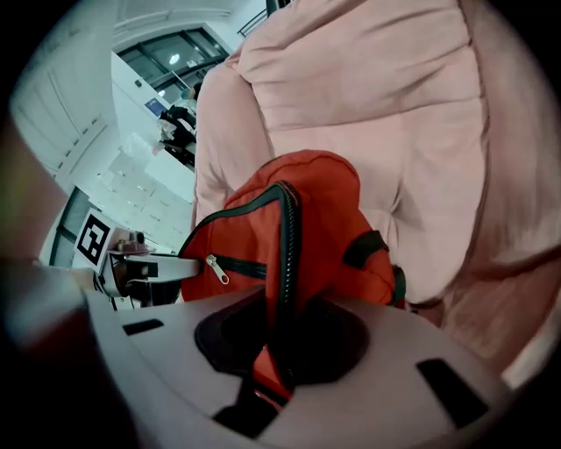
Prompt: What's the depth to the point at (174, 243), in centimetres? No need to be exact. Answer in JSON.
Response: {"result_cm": 193}

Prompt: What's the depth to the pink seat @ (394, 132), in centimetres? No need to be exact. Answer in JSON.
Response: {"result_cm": 12}

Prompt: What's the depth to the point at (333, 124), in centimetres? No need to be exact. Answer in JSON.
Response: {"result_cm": 17}

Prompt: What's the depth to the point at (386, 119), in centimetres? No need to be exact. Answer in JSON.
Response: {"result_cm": 12}

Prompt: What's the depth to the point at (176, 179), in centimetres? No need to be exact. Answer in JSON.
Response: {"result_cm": 190}

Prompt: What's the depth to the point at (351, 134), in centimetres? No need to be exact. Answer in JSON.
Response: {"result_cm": 16}

